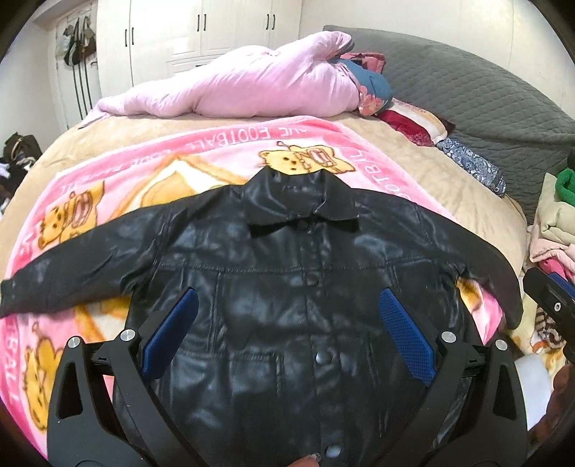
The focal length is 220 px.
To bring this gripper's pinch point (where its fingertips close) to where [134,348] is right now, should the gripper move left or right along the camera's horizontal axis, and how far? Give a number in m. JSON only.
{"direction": "left", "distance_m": 0.057}

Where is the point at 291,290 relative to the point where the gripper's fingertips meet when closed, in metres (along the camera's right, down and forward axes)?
(0.006, 0.041, 0.138)

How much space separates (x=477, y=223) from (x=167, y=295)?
2.272ft

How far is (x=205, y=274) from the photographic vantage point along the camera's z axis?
0.891ft

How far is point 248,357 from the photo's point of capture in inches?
7.67

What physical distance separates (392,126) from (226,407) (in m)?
1.131

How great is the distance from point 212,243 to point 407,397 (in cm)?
32.3

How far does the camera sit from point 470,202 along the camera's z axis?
0.496 metres

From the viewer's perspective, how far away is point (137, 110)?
799 millimetres

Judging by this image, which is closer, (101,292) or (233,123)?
(101,292)

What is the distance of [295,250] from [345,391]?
20.0 cm

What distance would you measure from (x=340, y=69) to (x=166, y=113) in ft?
2.582

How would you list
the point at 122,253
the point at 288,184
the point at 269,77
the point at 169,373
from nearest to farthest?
the point at 169,373, the point at 122,253, the point at 288,184, the point at 269,77

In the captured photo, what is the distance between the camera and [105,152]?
503 millimetres

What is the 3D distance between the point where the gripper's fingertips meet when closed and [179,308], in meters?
0.065

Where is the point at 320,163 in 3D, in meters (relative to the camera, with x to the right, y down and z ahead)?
(0.079, -0.155, 0.504)

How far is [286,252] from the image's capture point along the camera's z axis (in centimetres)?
31.3

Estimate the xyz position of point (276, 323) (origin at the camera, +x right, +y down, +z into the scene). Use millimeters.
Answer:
(-12, 106, 232)

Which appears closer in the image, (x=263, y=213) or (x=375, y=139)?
(x=263, y=213)

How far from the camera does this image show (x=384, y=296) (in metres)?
0.106

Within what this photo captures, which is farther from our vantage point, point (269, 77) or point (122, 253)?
point (269, 77)

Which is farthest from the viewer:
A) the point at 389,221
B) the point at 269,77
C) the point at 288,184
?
the point at 269,77

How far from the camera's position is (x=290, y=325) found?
0.230m

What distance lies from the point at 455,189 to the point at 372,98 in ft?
1.926

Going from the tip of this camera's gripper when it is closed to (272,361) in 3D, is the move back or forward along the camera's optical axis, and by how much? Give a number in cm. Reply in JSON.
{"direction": "forward", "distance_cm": 6.3}

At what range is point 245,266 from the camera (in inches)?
11.42

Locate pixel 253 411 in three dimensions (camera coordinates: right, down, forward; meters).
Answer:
(-0.031, 0.173, 0.154)
